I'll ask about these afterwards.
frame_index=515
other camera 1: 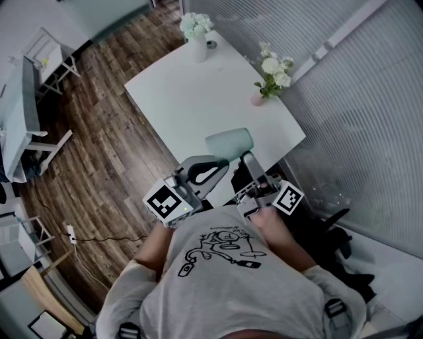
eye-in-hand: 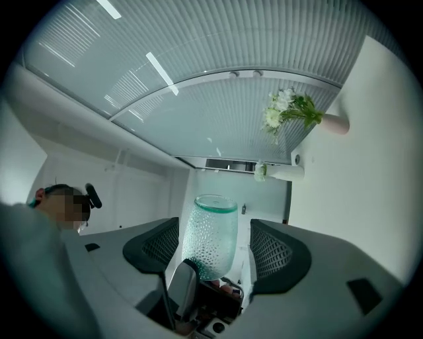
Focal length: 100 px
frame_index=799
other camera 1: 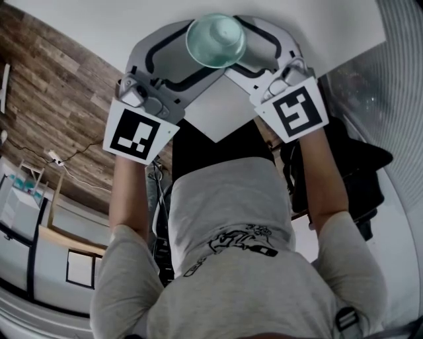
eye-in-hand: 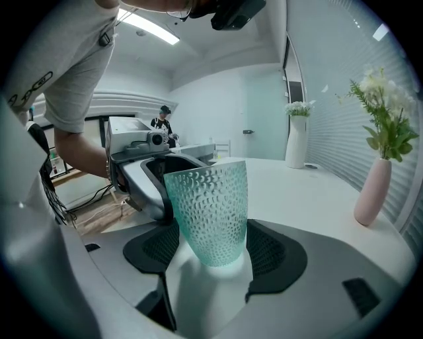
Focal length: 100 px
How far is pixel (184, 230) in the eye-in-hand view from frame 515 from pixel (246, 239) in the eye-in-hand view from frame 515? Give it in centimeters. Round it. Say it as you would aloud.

one hundred fifty-eight centimetres

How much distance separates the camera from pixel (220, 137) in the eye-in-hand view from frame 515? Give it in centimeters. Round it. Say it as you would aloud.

ninety-one centimetres

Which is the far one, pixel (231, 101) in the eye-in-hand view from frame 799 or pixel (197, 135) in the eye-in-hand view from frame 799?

pixel (197, 135) in the eye-in-hand view from frame 799

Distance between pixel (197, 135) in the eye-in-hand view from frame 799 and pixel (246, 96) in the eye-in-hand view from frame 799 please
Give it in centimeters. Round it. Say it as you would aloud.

one hundred fifty-four centimetres

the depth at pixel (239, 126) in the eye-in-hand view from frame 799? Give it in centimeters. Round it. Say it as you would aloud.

two hundred five centimetres

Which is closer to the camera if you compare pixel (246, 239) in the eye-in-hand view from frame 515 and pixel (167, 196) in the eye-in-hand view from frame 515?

pixel (246, 239) in the eye-in-hand view from frame 515

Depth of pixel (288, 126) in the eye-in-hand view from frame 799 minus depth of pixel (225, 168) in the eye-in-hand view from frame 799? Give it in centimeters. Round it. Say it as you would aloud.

one hundred fifty-one centimetres

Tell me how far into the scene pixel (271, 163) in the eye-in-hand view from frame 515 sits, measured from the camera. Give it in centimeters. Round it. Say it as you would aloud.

one hundred twenty-six centimetres

